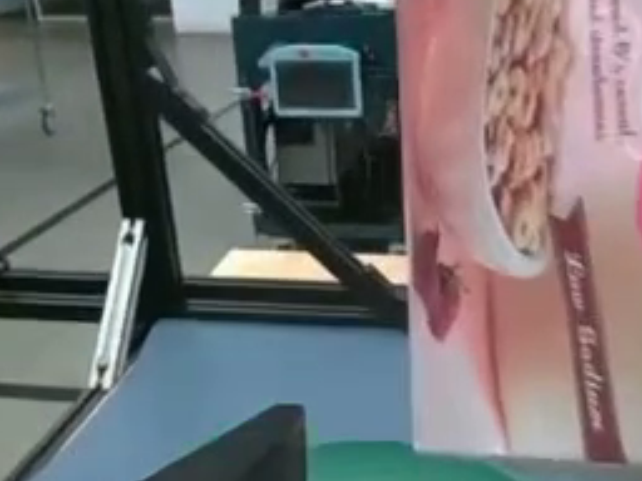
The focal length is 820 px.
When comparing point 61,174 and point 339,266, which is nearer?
point 339,266

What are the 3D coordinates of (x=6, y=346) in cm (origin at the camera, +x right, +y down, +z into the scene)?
(-95.3, 33.3, 260.2)

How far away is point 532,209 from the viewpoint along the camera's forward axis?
0.670 ft

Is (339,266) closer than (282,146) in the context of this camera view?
Yes

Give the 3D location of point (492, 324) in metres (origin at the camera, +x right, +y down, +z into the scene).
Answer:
(0.046, 0.023, 0.210)

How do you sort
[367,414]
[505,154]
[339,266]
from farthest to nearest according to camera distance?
[339,266]
[367,414]
[505,154]

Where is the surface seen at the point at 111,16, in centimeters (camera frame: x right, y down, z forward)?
(-16.3, -17.8, 67.9)

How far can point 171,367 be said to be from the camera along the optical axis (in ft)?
2.30

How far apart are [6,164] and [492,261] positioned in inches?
171.55

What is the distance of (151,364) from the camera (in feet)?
2.32

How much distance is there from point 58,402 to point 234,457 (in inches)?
91.48

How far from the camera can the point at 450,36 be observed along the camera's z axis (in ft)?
0.79

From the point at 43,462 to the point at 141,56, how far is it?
0.33 m

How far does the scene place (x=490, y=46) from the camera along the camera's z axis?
0.23 meters

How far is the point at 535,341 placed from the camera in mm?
197

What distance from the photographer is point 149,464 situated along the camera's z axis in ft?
1.90

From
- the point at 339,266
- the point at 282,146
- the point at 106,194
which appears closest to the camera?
the point at 339,266

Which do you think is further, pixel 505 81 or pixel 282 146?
pixel 282 146

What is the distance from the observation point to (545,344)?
0.638 ft

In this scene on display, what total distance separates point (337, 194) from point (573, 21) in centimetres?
279.3

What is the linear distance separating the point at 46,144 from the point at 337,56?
2423 millimetres

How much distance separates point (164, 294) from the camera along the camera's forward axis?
2.539 feet

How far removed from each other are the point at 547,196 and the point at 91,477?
46.4cm
